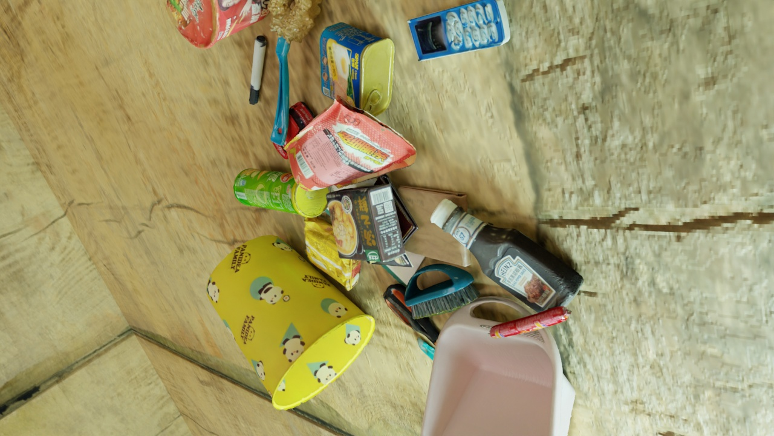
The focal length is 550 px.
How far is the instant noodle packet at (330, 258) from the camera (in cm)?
97.9
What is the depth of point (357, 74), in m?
0.686
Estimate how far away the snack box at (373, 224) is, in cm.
80.7
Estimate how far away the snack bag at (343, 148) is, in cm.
76.0
